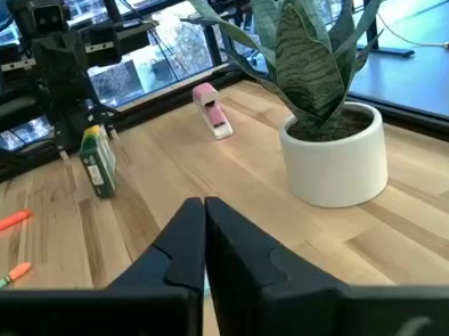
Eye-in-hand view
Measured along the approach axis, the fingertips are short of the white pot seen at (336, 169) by 22 centimeters.
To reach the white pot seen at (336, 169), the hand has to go right.
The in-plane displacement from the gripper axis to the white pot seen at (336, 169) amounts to 14 centimeters right and 8 centimeters down.
